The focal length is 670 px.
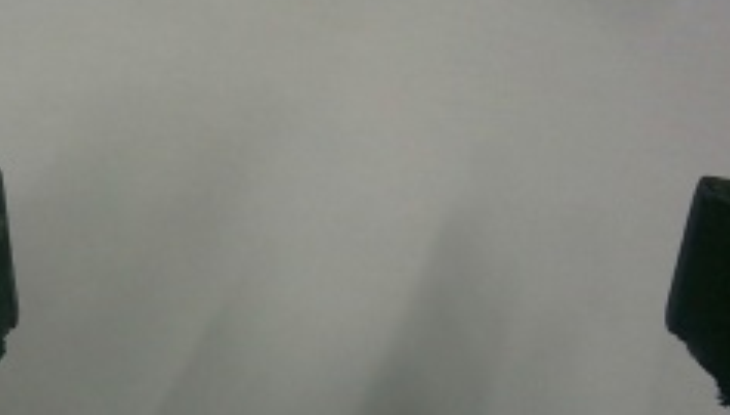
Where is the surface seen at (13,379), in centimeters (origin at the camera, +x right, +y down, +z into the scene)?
(-7.1, 3.5, 12.9)

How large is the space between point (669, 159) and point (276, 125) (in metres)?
0.102

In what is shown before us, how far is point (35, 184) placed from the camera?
14.7 cm

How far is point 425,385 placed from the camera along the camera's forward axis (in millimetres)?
145

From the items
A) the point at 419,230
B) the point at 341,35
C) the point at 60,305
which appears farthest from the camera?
the point at 341,35

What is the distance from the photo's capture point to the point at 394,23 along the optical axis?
18.8 cm

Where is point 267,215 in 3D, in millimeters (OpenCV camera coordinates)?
(-23, 2, 155)

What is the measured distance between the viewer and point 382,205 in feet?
0.531

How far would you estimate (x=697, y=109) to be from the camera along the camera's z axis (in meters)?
0.192

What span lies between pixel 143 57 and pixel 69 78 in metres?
0.020

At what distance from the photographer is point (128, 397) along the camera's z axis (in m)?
0.132

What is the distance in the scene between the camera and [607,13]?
203mm

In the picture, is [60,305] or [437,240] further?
[437,240]

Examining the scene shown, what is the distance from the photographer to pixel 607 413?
5.91 inches

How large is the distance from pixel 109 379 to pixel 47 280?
0.026 meters

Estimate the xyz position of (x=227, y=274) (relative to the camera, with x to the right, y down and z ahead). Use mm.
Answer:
(-31, 15, 147)

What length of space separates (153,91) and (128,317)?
0.192 feet

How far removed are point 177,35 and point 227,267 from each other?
0.220 feet

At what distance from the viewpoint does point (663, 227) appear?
0.570 ft

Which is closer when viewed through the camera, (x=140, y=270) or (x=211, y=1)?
(x=140, y=270)

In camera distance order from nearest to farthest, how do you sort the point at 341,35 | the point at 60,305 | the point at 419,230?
the point at 60,305 → the point at 419,230 → the point at 341,35

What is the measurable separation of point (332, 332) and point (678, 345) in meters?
0.078
